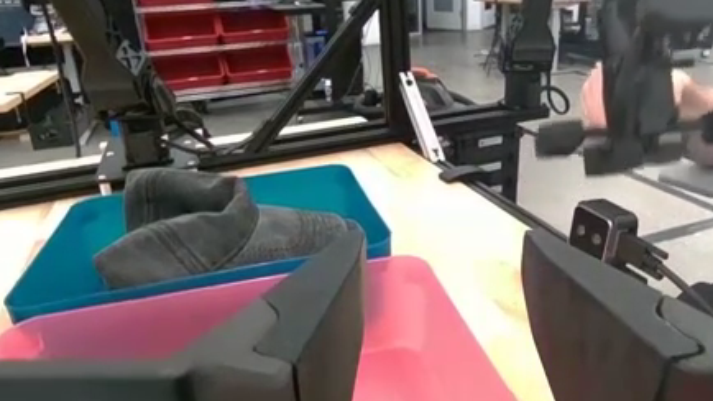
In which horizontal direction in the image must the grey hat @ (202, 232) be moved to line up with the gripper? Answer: right
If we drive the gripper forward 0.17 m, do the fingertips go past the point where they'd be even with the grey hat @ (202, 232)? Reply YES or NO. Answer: NO
